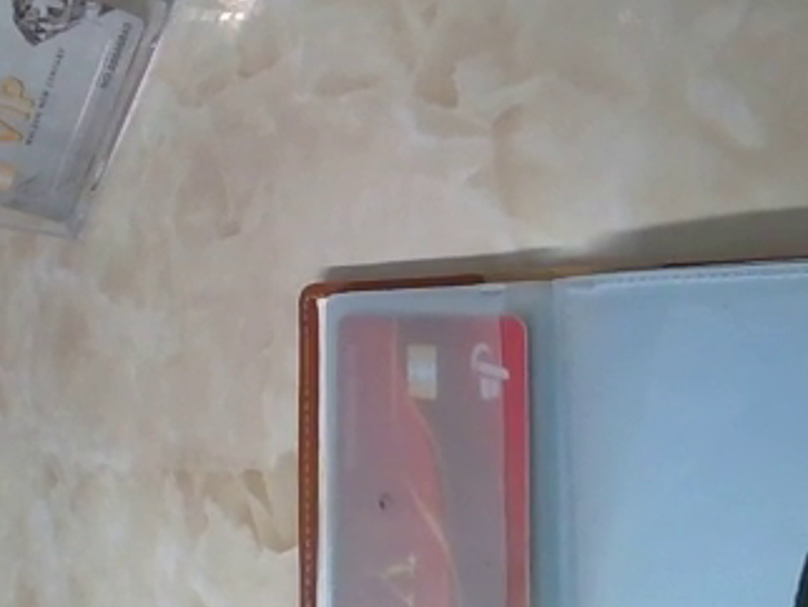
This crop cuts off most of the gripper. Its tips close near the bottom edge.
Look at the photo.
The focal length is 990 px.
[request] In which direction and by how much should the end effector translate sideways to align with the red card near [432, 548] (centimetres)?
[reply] The off-center distance of the red card near [432, 548] from the gripper centerline is 1.9cm right.
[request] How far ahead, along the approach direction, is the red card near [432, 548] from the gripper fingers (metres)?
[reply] Moving straight along its axis, the tool tip reaches the level of the red card near [432, 548] after 0.081m.
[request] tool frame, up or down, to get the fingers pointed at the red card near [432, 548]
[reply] In the tool frame, pointing straight at the red card near [432, 548] requires the gripper to move down.
